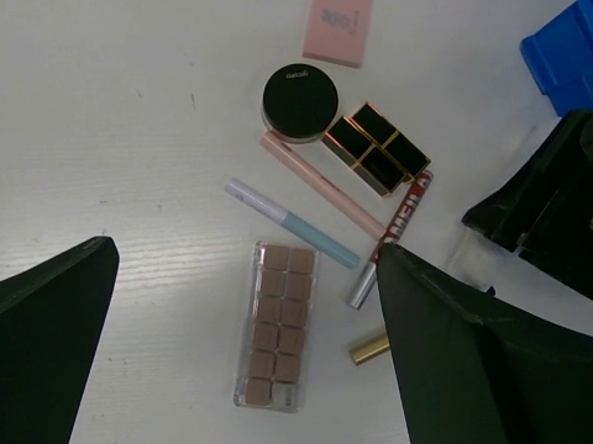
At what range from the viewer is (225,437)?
380 mm

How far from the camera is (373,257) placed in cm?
40.9

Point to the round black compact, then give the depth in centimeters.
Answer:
(300, 96), 39.2 centimeters

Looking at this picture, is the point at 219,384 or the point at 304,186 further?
the point at 304,186

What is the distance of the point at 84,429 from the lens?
1.198 feet

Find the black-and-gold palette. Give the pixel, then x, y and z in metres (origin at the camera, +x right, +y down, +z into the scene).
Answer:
[377,147], at (0.066, -0.062, 0.403)

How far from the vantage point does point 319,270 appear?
40.5cm

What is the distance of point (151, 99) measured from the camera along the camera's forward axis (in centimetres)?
39.9

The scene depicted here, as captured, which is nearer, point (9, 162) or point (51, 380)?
point (51, 380)

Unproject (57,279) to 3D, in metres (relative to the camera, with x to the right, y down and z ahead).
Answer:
(-0.054, 0.013, 0.107)

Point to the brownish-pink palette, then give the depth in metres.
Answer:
[274, 326], 0.384 metres

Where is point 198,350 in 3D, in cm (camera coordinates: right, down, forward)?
(-7.8, 10.2, 38.4)

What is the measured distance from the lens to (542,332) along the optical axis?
8.3 cm

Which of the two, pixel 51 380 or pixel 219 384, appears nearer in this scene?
pixel 51 380

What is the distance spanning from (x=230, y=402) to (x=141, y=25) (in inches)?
12.77

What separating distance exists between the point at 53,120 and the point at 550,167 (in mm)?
372

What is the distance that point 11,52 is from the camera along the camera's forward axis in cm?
38.6

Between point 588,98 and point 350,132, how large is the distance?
0.639 feet

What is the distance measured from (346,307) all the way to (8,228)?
280 millimetres

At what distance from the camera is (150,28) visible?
15.97 inches
